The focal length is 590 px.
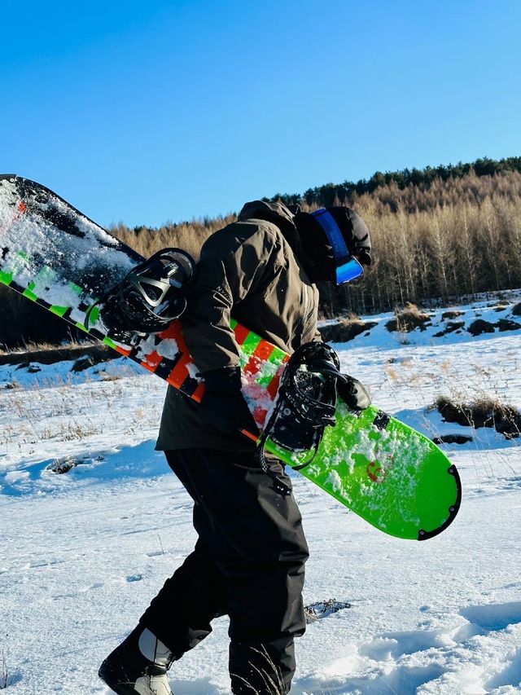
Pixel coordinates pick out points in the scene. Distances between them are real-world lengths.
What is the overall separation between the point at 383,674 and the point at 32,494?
3870mm

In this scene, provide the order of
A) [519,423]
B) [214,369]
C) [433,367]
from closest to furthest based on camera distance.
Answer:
[214,369] < [519,423] < [433,367]

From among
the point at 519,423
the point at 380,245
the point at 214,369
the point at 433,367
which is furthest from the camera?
the point at 380,245

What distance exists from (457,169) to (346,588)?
4369 centimetres

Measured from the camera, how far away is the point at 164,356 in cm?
195

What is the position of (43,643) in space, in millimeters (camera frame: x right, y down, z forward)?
(-734, 999, 1981)

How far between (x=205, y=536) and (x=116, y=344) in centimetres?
73

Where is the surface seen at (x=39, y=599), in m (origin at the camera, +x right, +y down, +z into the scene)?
(-0.91, 1.03, 2.41)

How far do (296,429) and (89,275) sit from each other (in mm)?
1093

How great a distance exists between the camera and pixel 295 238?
6.32 ft

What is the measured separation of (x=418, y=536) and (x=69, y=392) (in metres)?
8.99

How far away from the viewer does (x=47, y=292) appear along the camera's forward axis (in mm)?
2289

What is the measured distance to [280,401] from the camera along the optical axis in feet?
5.61

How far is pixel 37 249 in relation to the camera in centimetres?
235

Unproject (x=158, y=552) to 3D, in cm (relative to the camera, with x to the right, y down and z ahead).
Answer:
(-51, 101, 291)

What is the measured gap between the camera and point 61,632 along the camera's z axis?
205cm

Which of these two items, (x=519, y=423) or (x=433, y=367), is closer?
(x=519, y=423)

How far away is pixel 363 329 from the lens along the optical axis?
14.2 meters

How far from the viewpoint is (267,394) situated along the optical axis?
1.86m

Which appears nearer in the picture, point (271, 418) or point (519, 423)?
point (271, 418)

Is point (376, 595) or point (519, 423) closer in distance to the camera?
point (376, 595)

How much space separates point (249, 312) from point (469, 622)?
116 centimetres

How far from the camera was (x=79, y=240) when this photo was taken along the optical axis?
2.38 meters
